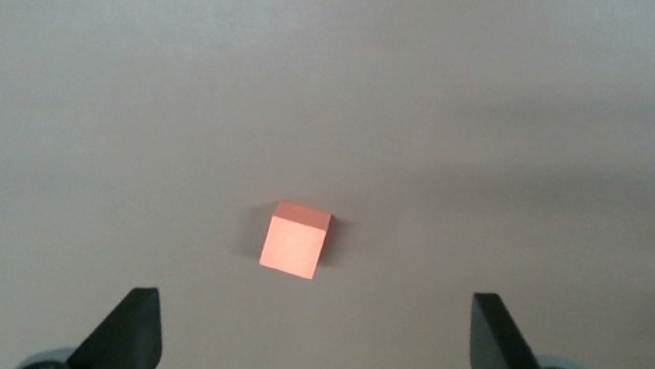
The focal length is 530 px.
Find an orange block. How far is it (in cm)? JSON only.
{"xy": [298, 227], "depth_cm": 58.6}
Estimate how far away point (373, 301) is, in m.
0.652
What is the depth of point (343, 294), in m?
0.653
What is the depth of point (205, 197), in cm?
64.2
